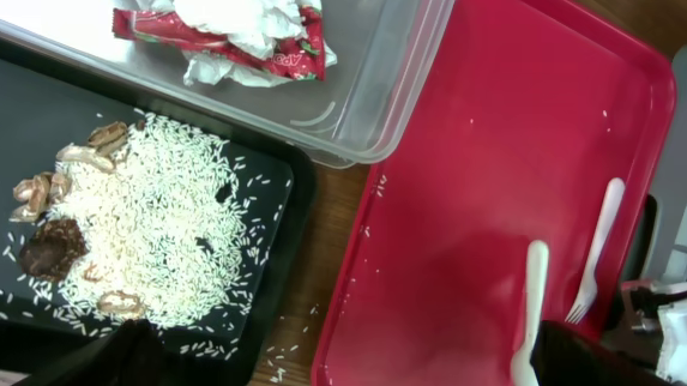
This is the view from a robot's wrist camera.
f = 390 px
More than 7.8 inches between the camera and the trays at x=378, y=333? Answer yes or no.
Yes.
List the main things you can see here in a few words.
Trays, clear tub, rice, wrapper, crumpled tissue, white utensils
What distance is point x=572, y=43 from the camera at?
Around 14.5 inches.
The black tray at x=275, y=201 is how far from the camera?
Around 11.9 inches.
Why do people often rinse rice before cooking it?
Rinsing washes off loose starch so the cooked grains are less sticky.
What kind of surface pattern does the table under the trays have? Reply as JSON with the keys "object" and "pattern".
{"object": "table", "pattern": "wood grain"}
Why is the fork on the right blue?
It isn't blue; it's white.
